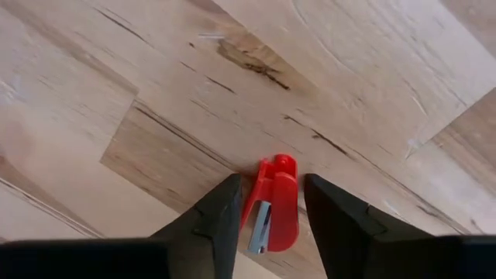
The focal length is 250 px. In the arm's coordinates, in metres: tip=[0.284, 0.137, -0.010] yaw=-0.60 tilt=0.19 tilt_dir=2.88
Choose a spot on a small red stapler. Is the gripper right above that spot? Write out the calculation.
Small red stapler: at (275, 205)
Going straight down, the gripper lands at: (276, 182)
Offset right in the image ≈ 0.001 m
Offset up in the image ≈ -0.003 m
Image right, in the arm's axes = (cos(yaw), sin(yaw)) = (cos(-0.60), sin(-0.60)) = (0.825, -0.565)
Image up, in the arm's axes = (-sin(yaw), cos(yaw)) = (0.565, 0.825)
Move = offset right · image right + offset up · image up = 0.001 · (0.825, -0.565) + (-0.003) · (0.565, 0.825) = (-0.001, -0.003) m
Goal = tip + move = (0.284, 0.137) + (-0.001, -0.003) = (0.283, 0.134) m
Length of the move = √((-0.001)² + (-0.003)²) = 0.003 m
Lined up (within 0.02 m)? 0.003 < 0.02, so yes
